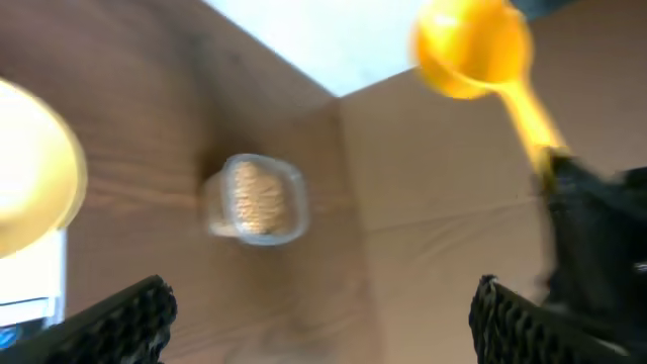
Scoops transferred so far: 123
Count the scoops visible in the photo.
There is one scoop.

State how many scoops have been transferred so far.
123 scoops

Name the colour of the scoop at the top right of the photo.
The scoop is yellow.

What is the distance between the camera and the point at 260,271 (cm)?
50.9 cm

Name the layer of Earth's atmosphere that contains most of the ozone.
The stratosphere

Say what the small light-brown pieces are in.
The small light-brown pieces are in a clear plastic tub.

Where along the depth axis is the beans at pixel 253,197, counting from the camera (cm)?
44.8 cm

